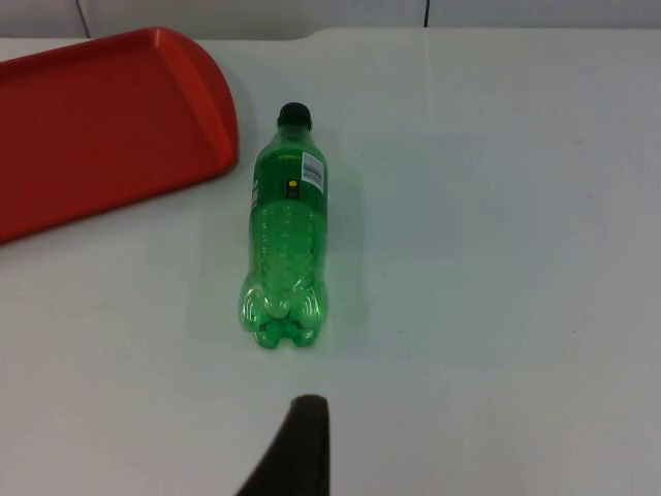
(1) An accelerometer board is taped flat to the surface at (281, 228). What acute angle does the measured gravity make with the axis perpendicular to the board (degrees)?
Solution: 8
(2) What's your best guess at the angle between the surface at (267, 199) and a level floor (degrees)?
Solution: 27
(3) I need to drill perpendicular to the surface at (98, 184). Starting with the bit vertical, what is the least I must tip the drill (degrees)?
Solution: 1
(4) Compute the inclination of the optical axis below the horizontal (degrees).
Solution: 49
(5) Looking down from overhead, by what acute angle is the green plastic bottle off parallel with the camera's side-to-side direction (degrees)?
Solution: 90
